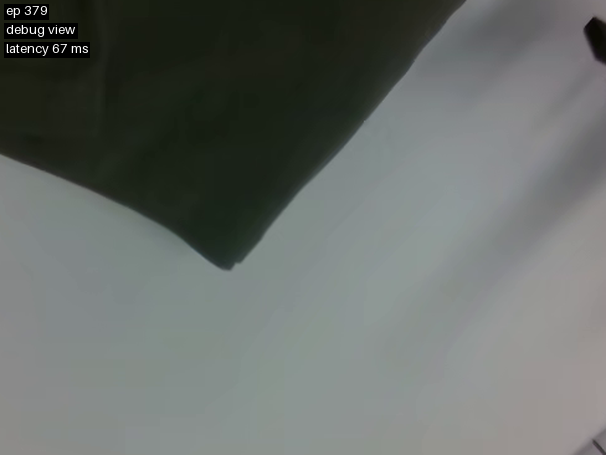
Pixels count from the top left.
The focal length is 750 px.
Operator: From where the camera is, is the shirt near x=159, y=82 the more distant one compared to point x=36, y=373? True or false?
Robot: False
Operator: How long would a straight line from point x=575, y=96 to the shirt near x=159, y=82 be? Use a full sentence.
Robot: Taking depth into account, point x=575, y=96 and the shirt near x=159, y=82 are 10.6 inches apart.
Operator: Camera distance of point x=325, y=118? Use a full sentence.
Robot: From the lens, point x=325, y=118 is about 15.6 inches away.
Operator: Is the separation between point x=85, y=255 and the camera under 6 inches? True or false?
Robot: False
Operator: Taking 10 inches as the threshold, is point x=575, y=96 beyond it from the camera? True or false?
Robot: True
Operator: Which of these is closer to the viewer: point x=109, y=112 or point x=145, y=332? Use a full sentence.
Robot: Looking at point x=109, y=112 and point x=145, y=332, the camera sits closer to point x=109, y=112.
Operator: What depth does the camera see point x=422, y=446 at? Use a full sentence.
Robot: The distance from the camera to point x=422, y=446 is 25.5 inches.
